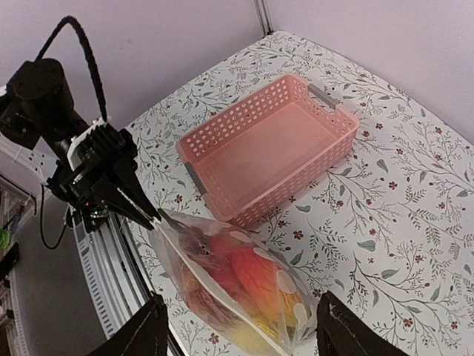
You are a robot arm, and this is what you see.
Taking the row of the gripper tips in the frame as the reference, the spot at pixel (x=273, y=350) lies below it.
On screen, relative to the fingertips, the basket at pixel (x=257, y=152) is higher.
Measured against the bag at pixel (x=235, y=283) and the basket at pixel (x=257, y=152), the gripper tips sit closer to the bag.
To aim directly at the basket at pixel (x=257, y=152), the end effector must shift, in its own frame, down.
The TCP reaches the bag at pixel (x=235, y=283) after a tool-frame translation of 0.003 m left, 0.106 m down and 0.104 m forward.
